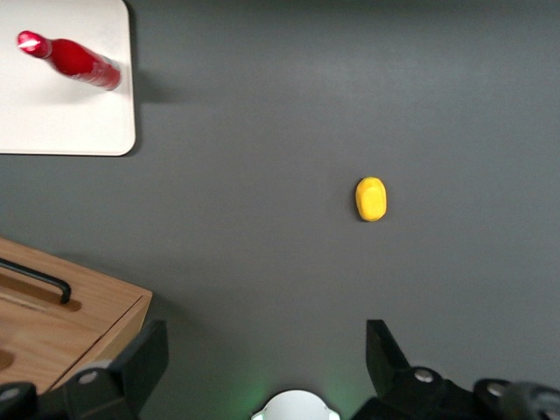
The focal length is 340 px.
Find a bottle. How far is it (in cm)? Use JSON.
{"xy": [68, 57], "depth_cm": 45.3}
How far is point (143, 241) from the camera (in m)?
0.638
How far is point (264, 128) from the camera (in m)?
0.607
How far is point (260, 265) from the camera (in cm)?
65.6
